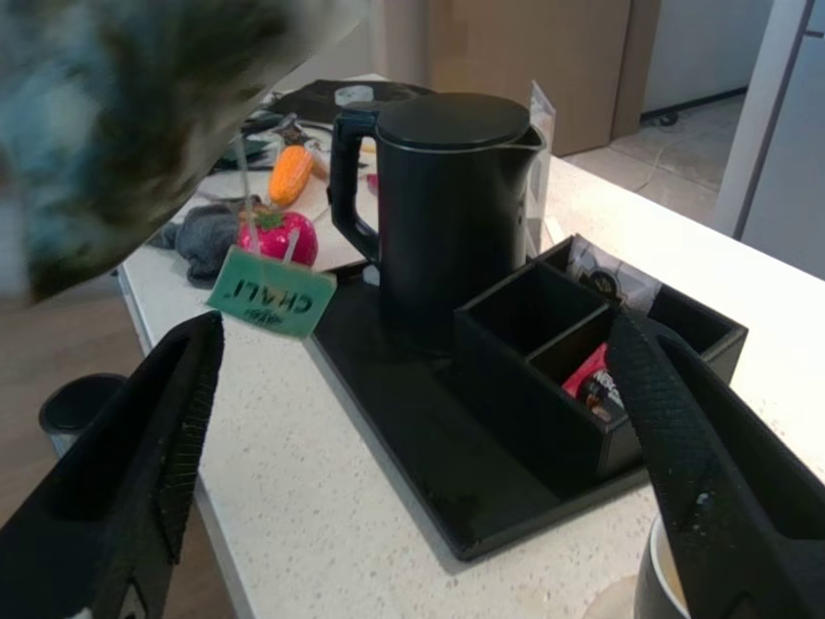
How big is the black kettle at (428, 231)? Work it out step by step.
Actual size ≈ 21.4 cm
Edges: (418, 348), (442, 93)
Size in the image = sqrt((442 - 418)^2 + (348 - 93)^2) = 256 px
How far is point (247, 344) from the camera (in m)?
0.622
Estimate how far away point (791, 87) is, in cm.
136.5
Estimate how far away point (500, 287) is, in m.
0.506
